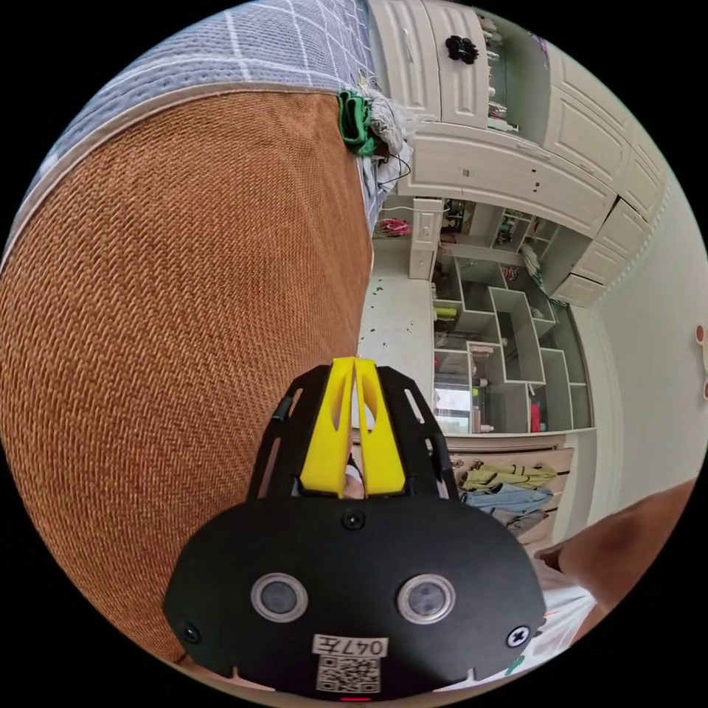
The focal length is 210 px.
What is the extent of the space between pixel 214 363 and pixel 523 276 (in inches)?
140.11

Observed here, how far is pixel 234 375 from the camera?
0.171 metres

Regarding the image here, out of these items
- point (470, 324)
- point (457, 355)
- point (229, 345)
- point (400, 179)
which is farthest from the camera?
point (470, 324)

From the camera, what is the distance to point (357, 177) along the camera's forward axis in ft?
1.757

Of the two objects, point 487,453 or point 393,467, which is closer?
point 393,467

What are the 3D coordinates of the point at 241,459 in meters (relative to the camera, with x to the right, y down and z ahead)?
(-0.116, 0.099, 0.175)

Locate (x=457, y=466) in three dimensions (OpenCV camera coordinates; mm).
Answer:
(872, 911, 1524)

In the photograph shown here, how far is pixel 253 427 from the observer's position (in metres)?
0.197

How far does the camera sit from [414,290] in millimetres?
2172

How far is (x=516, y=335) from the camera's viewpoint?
224.9 cm

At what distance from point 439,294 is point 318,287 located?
2402 millimetres

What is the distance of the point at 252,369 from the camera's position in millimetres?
196

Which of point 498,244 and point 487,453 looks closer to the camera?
point 487,453

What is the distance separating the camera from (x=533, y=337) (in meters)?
1.905

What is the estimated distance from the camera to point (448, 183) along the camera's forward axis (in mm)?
1087

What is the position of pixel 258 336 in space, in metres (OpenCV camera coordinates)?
(-0.104, -0.025, 0.204)

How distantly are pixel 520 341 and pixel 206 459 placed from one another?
9.920 feet

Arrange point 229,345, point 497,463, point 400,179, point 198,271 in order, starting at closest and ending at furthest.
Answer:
point 198,271 < point 229,345 < point 400,179 < point 497,463

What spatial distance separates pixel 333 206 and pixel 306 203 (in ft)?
0.504

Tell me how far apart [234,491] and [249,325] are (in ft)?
0.544

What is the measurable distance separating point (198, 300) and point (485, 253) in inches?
121.01

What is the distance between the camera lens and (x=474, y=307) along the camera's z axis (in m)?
2.384

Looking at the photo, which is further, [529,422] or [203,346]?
[529,422]
